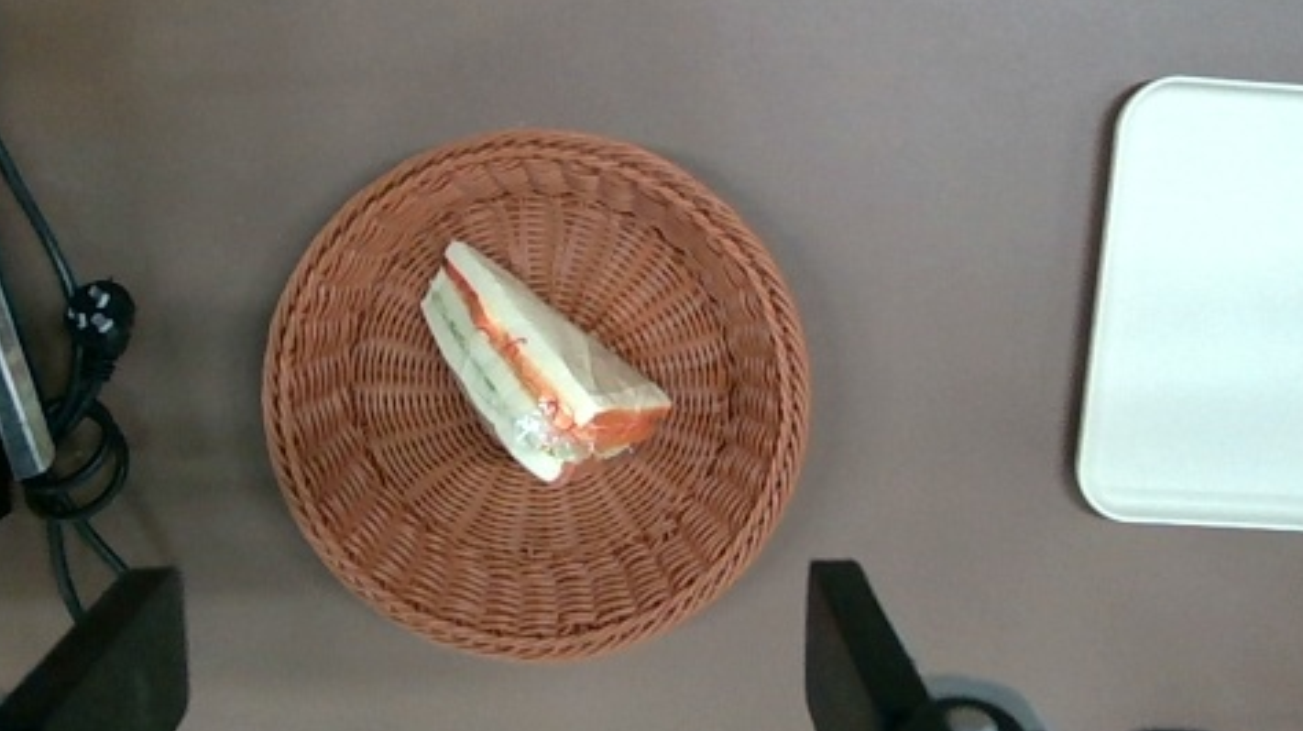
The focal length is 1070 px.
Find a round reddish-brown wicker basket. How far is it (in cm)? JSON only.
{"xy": [353, 454], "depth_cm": 60.8}
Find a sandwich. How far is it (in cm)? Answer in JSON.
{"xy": [534, 364], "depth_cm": 51.7}
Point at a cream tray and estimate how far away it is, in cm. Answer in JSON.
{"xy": [1238, 342], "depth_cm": 63.5}
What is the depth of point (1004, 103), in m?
0.617
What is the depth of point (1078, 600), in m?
0.653
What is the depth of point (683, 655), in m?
0.651
